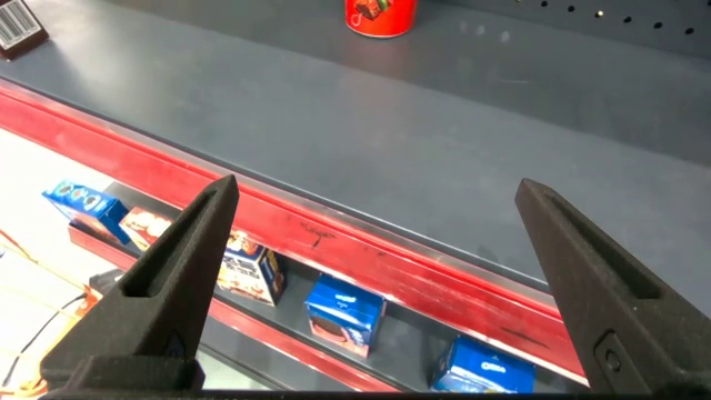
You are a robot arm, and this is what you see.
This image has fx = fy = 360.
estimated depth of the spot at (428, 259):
25 centimeters
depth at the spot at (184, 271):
8 centimeters
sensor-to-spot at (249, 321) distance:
62 centimeters
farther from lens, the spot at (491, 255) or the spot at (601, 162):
the spot at (601, 162)
